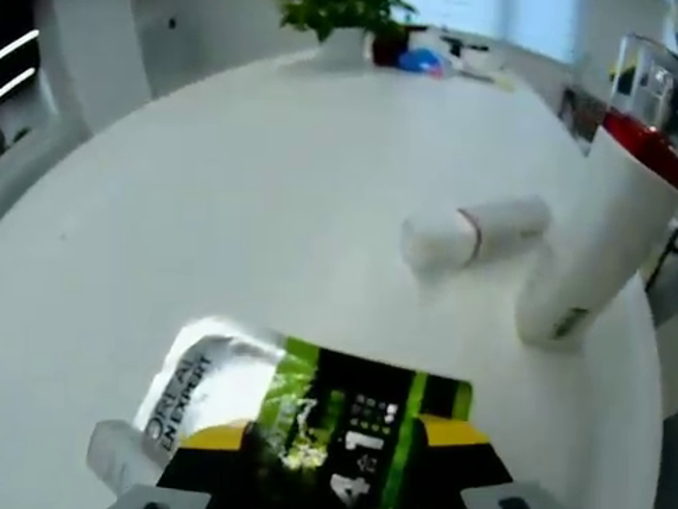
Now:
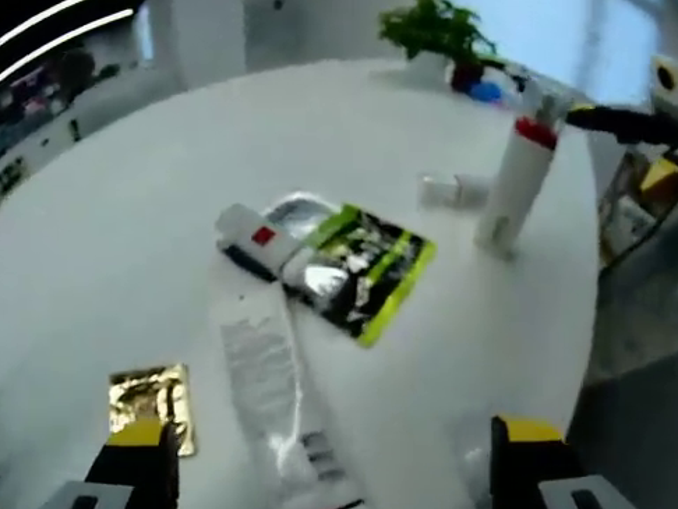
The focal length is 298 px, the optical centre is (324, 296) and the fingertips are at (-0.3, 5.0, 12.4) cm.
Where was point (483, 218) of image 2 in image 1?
[530, 294]
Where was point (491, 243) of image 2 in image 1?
[553, 340]
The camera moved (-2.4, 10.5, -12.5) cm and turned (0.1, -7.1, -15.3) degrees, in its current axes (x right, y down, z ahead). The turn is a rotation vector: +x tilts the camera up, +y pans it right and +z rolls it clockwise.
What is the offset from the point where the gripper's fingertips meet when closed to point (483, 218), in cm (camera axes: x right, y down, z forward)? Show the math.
In image 1: (530, 294)
Lens distortion: too large to triangulate
Depth by eye ≈ 23.3 cm
Right of the camera ≈ 14.3 cm
Down from the camera ≈ -7.0 cm
Offset = (right, down, depth) - fingertips = (14.3, -7.0, 23.3) - (-0.3, 5.0, 12.4) = (14.6, -12.0, 10.9) cm
Is that point where the fingertips would close? no
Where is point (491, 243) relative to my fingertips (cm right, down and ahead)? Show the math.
In image 1: (553, 340)
Lens distortion: too large to triangulate
Depth by eye ≈ 23.4 cm
Right of the camera ≈ 15.0 cm
Down from the camera ≈ -4.8 cm
Offset = (right, down, depth) - fingertips = (15.0, -4.8, 23.4) - (-0.3, 5.0, 12.4) = (15.3, -9.8, 11.0) cm
Is that point where the fingertips would close? no
